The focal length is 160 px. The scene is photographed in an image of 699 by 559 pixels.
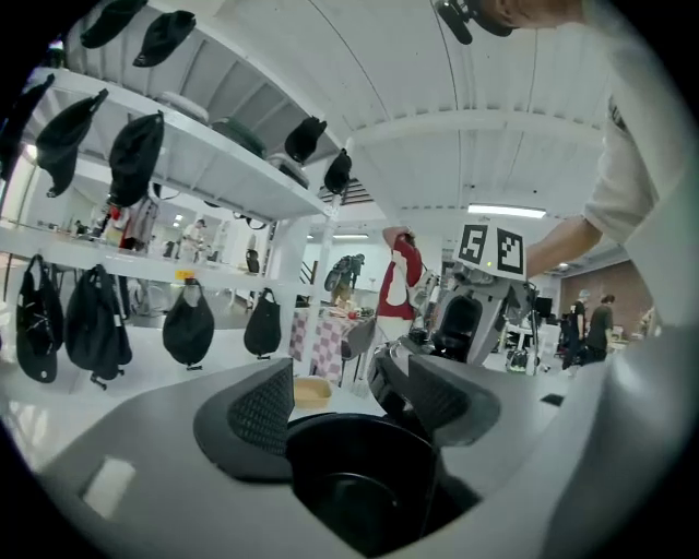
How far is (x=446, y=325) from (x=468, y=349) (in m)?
0.07

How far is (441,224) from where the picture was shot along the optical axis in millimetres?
3516

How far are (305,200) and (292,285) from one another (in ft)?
1.29

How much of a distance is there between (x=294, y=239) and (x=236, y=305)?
2682 mm

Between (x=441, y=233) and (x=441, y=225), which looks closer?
(x=441, y=225)

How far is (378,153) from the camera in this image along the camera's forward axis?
6.459 feet

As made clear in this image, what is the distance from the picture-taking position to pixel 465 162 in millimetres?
1644

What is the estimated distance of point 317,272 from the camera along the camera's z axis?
2.768 ft

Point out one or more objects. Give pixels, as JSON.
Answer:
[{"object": "pressure cooker", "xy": [360, 486]}]

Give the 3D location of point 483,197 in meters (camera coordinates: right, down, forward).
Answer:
(2.212, -1.363, 2.174)

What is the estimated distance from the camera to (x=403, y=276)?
1197mm

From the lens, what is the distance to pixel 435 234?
13.546ft

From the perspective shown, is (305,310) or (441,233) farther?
(441,233)

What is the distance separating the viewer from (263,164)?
1.608 feet

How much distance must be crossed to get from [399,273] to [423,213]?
2659 mm

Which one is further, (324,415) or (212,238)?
(212,238)

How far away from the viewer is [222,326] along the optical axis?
213.5 centimetres

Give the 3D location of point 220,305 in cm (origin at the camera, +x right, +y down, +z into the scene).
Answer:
(-264.9, 55.1, 278.4)
